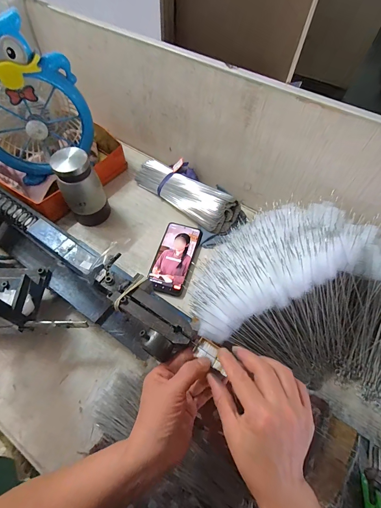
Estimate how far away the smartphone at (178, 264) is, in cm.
55.4
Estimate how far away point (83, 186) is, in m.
0.51
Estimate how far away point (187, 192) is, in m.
0.58
